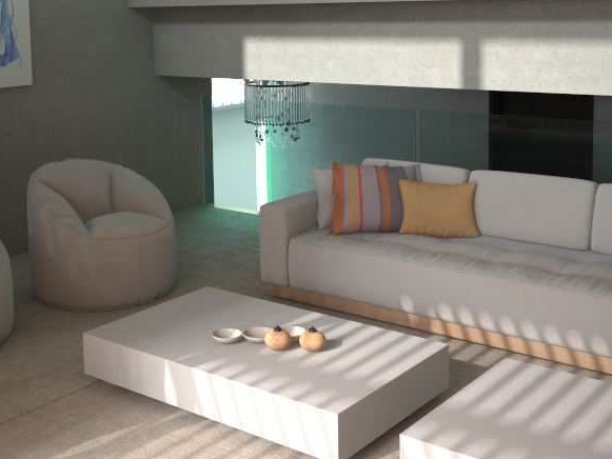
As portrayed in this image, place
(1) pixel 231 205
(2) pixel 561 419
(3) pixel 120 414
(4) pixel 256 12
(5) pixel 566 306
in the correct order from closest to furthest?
(2) pixel 561 419
(3) pixel 120 414
(5) pixel 566 306
(4) pixel 256 12
(1) pixel 231 205

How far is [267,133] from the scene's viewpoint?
7.69m

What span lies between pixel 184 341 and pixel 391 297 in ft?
4.42

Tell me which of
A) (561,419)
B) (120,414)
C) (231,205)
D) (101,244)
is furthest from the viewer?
(231,205)

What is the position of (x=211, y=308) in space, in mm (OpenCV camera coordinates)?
(-483, 400, 4807)

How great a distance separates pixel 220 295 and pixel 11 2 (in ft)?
9.24

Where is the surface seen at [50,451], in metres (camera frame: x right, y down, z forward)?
(-1.04, 0.90, 3.87)

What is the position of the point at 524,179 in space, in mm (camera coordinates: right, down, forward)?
(1246, -296, 5509)

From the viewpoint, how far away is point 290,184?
25.1 ft

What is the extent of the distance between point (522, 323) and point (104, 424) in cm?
209

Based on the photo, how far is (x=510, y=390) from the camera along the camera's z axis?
153 inches

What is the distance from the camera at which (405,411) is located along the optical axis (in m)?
4.09

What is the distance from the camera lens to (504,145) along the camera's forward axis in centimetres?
652

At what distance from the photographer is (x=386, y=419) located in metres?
3.97

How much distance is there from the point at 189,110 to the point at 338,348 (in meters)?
4.19

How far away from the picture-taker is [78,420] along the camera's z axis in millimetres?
4139

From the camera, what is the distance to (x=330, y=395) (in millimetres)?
3818

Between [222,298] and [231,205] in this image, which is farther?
[231,205]

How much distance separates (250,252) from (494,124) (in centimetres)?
193

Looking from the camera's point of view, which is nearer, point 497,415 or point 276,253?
point 497,415

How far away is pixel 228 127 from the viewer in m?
7.92

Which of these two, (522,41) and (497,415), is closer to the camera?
(497,415)

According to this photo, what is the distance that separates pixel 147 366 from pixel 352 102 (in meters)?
4.77
